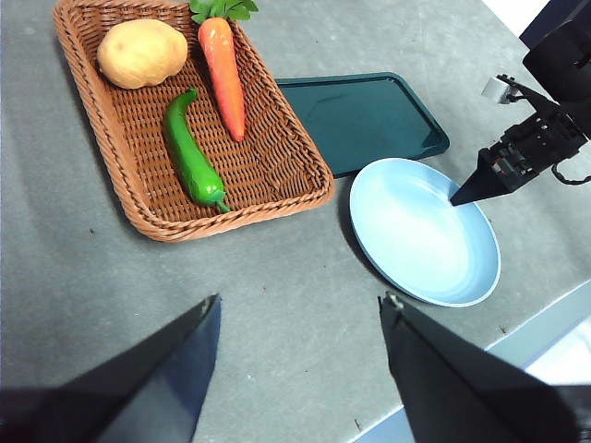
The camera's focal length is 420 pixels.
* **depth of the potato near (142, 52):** 40.8 cm.
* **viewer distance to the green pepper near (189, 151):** 39.0 cm.
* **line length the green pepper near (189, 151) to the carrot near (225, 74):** 11.4 cm.
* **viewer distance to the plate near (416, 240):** 49.8 cm.
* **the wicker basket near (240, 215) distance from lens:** 34.7 cm.
